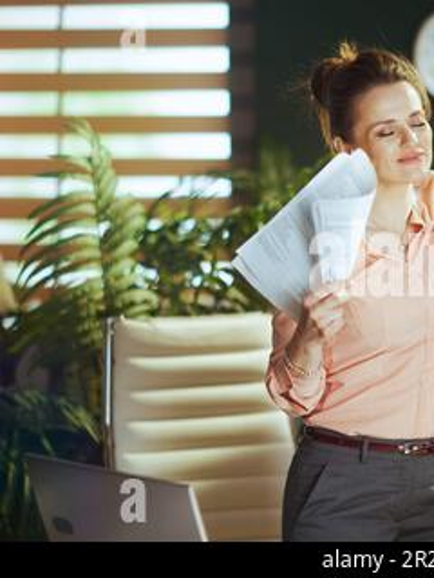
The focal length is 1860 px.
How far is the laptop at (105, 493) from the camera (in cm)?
334.0
